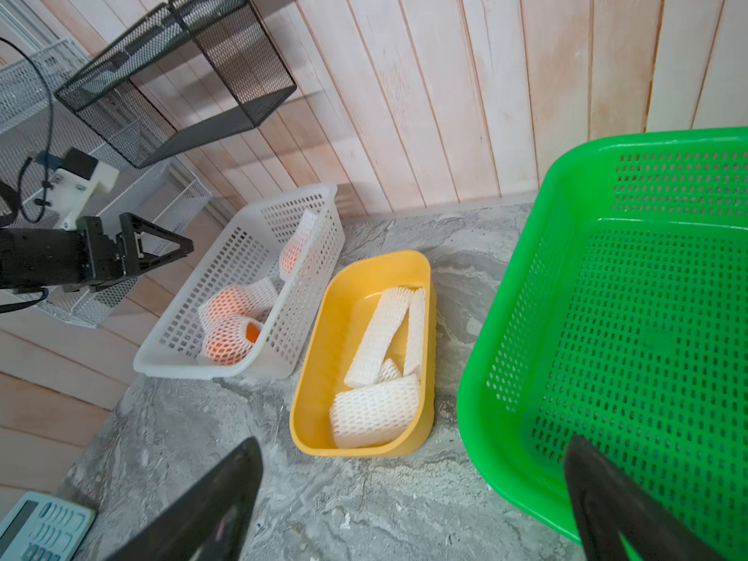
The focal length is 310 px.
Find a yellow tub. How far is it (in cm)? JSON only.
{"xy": [357, 285], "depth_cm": 48.6}
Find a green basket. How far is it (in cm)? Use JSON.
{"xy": [682, 334], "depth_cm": 30.6}
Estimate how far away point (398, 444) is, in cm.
29.0
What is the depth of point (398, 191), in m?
0.624
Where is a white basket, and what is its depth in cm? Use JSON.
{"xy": [239, 260], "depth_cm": 62.5}
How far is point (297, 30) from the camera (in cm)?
45.5
